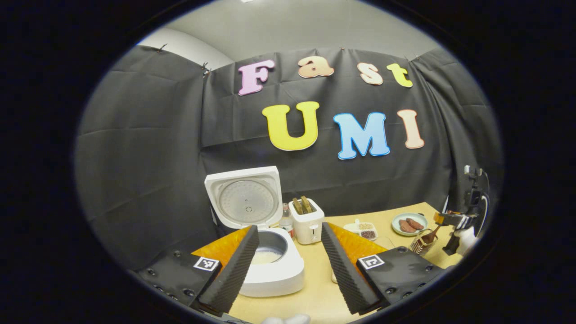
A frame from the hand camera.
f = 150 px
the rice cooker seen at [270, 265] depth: 299 mm
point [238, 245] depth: 98 mm
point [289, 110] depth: 889 mm
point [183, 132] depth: 810 mm
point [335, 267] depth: 79 mm
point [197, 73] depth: 863 mm
